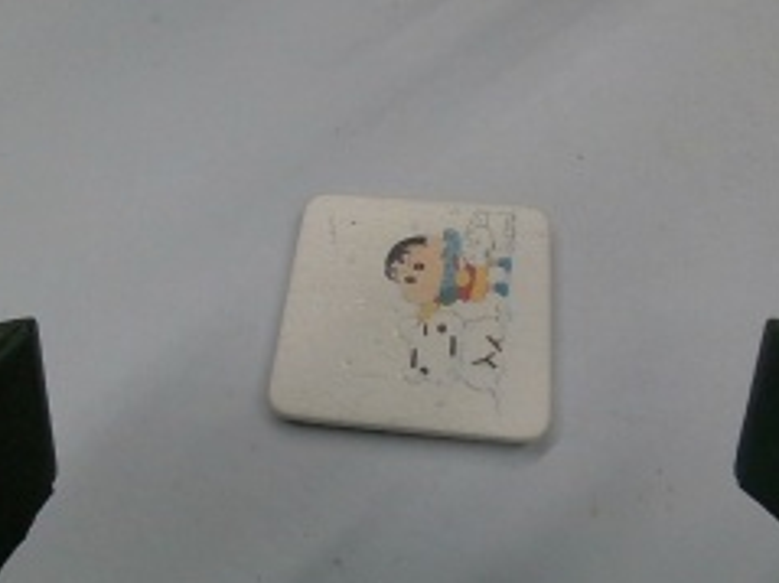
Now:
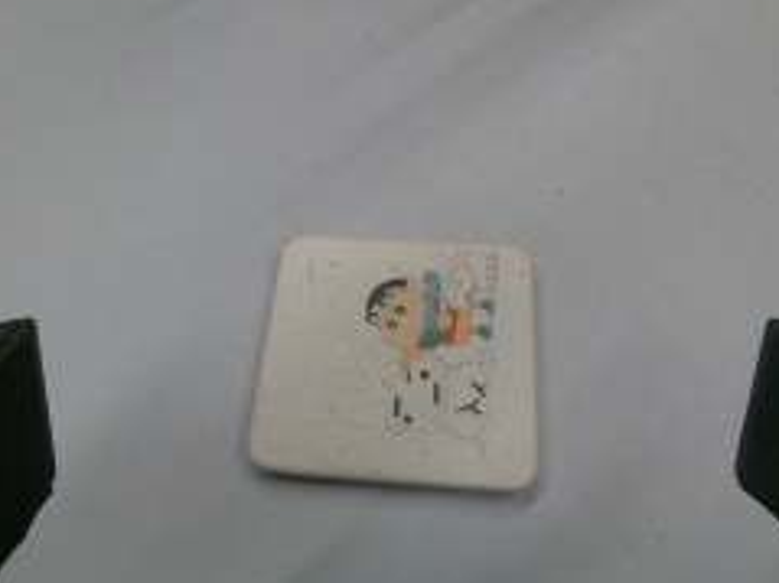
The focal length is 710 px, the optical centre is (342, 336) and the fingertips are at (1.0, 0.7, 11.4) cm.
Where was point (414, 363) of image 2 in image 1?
[432, 317]
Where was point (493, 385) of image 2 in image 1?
[509, 340]
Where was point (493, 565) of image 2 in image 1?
[505, 511]
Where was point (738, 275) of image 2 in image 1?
[753, 240]
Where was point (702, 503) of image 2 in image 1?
[711, 459]
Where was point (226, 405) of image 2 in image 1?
[248, 355]
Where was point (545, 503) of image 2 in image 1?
[557, 454]
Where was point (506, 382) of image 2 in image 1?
[522, 337]
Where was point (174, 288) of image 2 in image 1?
[198, 243]
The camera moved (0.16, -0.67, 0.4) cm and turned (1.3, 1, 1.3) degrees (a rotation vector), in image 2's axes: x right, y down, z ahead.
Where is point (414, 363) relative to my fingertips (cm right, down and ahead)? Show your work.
Same point in image 1: (432, 317)
Lens distortion: small
Without the rotation = (432, 317) rotated by (-1.3, -1, -1.3) degrees = (419, 331)
Parallax in y = 331 - 363 = -32 px
Pixels from centre = 331 - 336 = -5 px
Depth = (focal length * move down - pixels from centre * move ahead) / parallax = (710 * (-0.67) - (-5) * 0.4) / (-32) = (-475.7 - (-2)) / (-32) = -473.7 / (-32) = 14.8 cm
Right of the camera = (x - centre x) * depth / focal length = (414 - 342) * 14.8 / 710 = 1.5 cm
Down from the camera = (y - centre y) * depth / focal length = (363 - 336) * 14.8 / 710 = 0.6 cm
From the fingertips = (right, down, depth) - fingertips = (1.5, 0.6, 14.8) - (1.0, 0.7, 11.4) = (0.5, -0.1, 3.4) cm
Is that point where the fingertips would close? no
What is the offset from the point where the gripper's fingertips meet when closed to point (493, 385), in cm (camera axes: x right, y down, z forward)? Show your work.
Same point in image 1: (509, 340)
Lens distortion: small
Without the rotation = (509, 340) rotated by (-1.3, -1, -1.3) degrees = (496, 352)
Parallax in y = 352 - 385 = -33 px
Pixels from centre = 352 - 336 = 16 px
Depth = (focal length * move down - pixels from centre * move ahead) / parallax = (710 * (-0.67) - 16 * 0.4) / (-33) = (-475.7 - 6.4) / (-33) = -482.1 / (-33) = 14.6 cm
Right of the camera = (x - centre x) * depth / focal length = (493 - 342) * 14.6 / 710 = 3.1 cm
Down from the camera = (y - centre y) * depth / focal length = (385 - 336) * 14.6 / 710 = 1.0 cm
From the fingertips = (right, down, depth) - fingertips = (3.1, 1.0, 14.6) - (1.0, 0.7, 11.4) = (2.1, 0.3, 3.2) cm
Is that point where the fingertips would close? no
